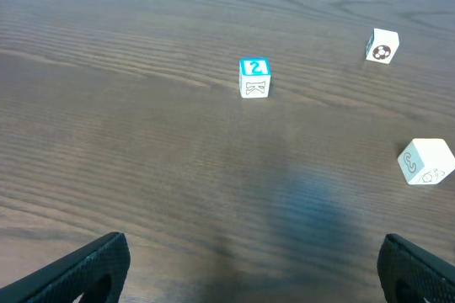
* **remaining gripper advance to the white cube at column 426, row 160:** 130 millimetres
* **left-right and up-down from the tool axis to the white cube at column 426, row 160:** right by 147 millimetres; down by 34 millimetres
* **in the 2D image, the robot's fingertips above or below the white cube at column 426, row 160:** below
